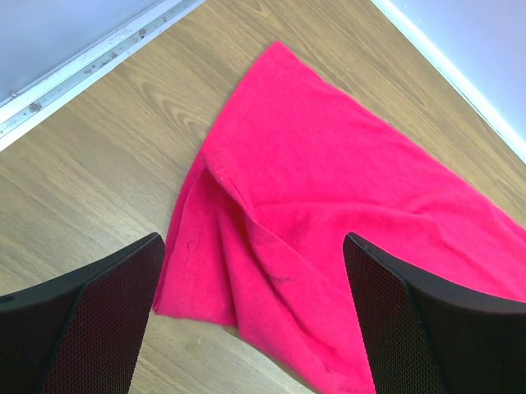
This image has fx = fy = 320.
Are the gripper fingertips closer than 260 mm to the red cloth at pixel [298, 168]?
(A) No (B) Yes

(B)

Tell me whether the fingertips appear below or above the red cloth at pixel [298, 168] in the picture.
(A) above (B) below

(B)

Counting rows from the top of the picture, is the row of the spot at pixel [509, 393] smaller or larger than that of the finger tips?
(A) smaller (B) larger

(B)

